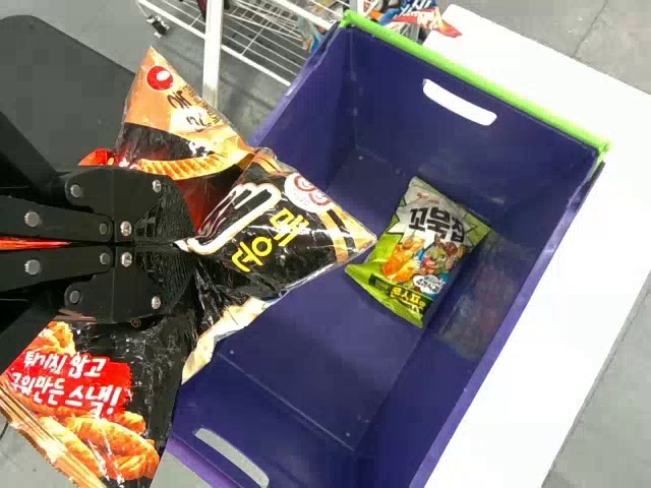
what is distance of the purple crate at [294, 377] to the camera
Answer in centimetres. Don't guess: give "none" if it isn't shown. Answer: 39.9 cm, roughly.
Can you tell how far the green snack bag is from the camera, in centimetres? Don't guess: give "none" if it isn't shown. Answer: I'd say 39.8 cm.
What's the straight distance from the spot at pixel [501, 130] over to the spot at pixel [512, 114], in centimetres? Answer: 2.1 cm or so.
